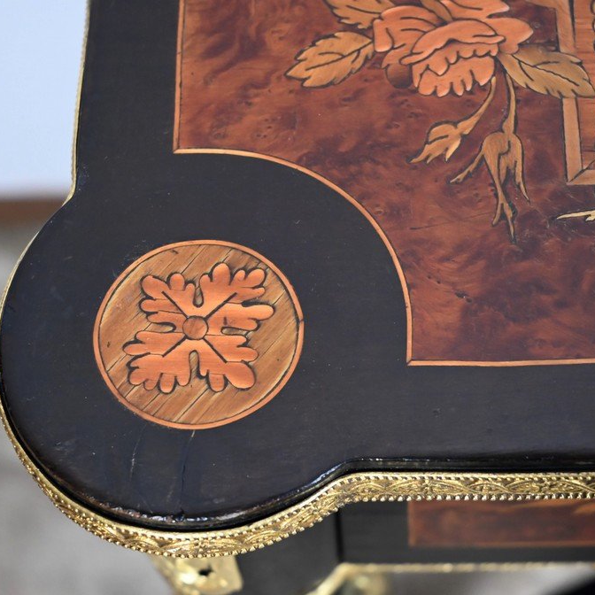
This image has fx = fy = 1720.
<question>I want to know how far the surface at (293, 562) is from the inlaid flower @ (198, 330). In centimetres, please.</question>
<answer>10.8</answer>
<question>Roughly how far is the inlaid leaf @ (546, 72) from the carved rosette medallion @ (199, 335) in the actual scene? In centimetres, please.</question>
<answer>14.9</answer>
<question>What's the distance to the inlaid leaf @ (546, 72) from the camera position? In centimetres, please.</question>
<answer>57.5</answer>
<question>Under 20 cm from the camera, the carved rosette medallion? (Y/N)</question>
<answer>N.</answer>
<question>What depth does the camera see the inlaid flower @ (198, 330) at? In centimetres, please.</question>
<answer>53.1</answer>
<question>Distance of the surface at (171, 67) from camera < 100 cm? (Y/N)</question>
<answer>Y.</answer>
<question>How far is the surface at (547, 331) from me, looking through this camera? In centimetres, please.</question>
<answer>53.4</answer>
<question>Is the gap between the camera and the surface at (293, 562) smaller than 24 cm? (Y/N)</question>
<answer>N.</answer>
